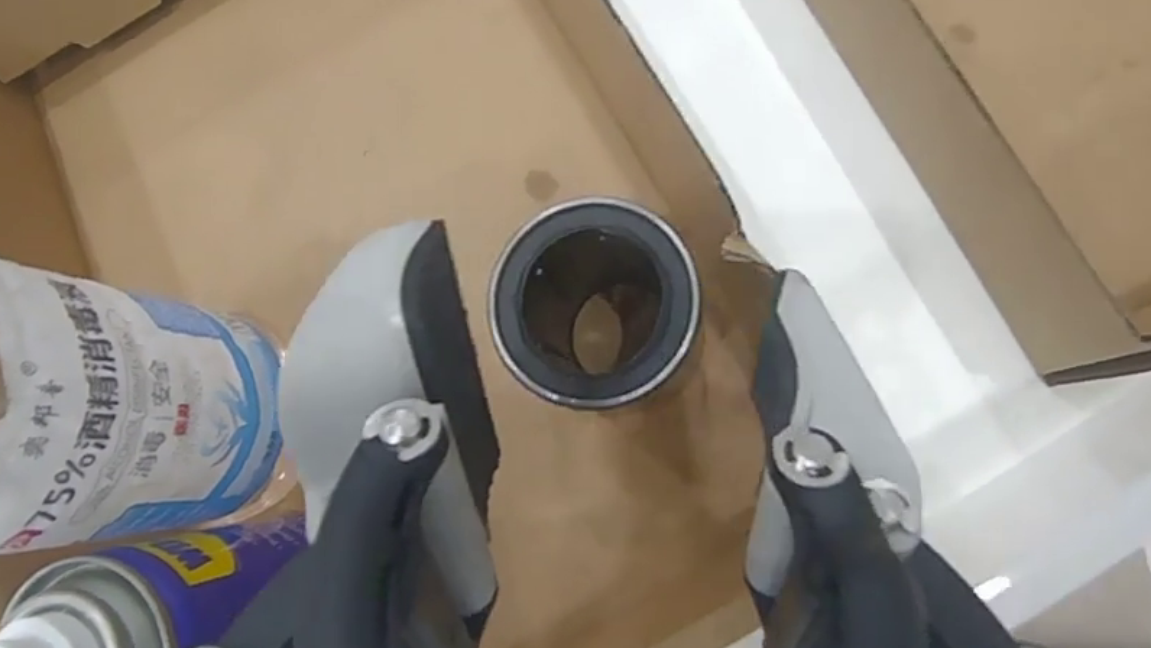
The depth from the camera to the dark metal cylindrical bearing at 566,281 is 19 cm.
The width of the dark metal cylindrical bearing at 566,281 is 5 cm.
